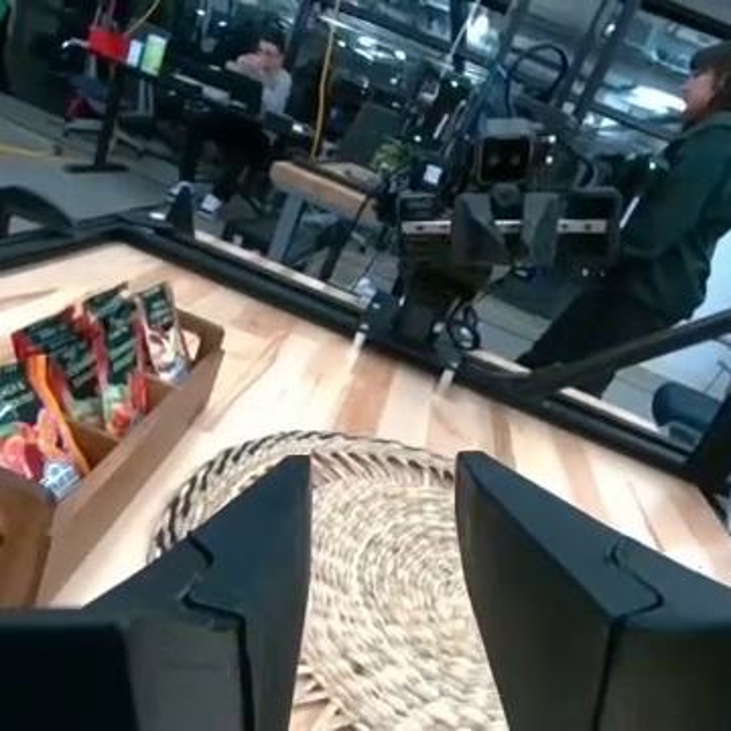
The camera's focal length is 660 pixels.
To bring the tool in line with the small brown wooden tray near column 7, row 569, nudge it left.
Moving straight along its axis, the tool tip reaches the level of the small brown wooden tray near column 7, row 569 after 0.122 m.
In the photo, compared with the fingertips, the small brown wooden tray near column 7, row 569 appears lower.
